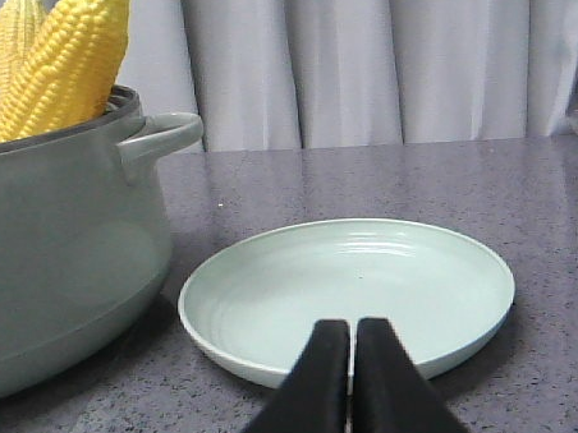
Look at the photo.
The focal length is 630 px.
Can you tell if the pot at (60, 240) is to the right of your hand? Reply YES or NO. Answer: NO
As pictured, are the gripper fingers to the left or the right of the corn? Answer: right
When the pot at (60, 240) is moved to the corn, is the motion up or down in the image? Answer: up
